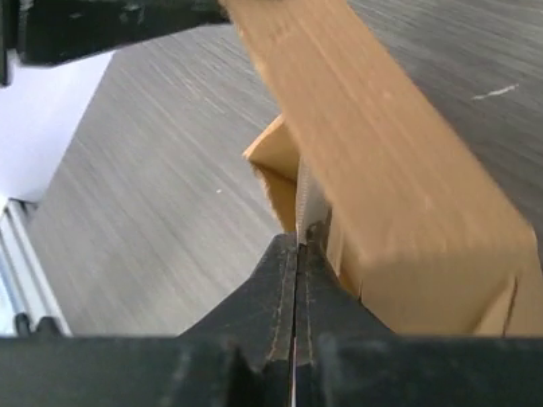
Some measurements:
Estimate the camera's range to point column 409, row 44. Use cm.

31.9

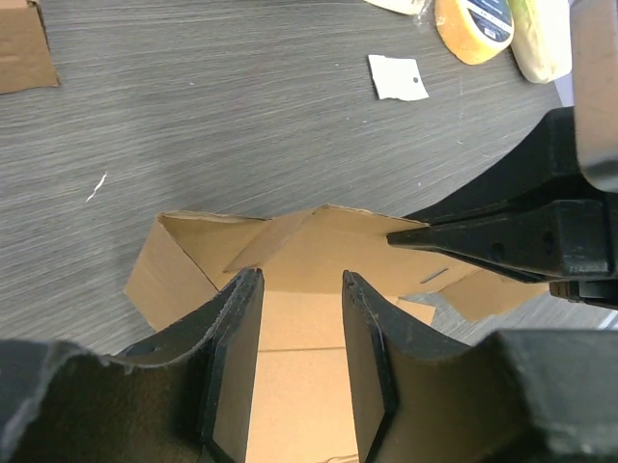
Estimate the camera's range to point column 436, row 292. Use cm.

39.7

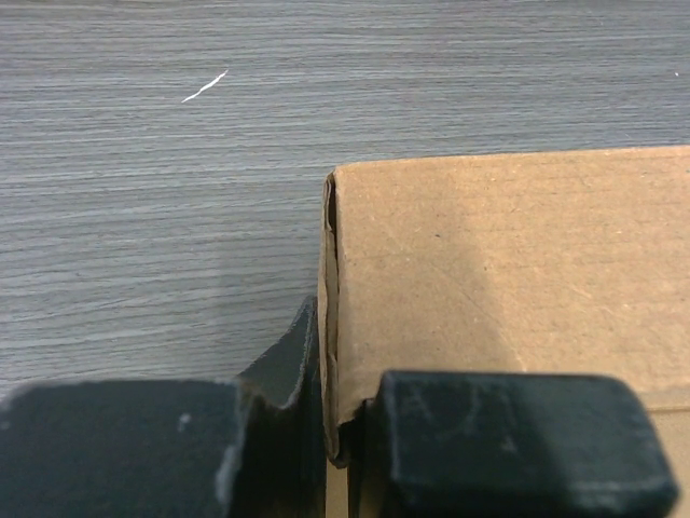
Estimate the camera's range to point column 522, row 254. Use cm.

6.9

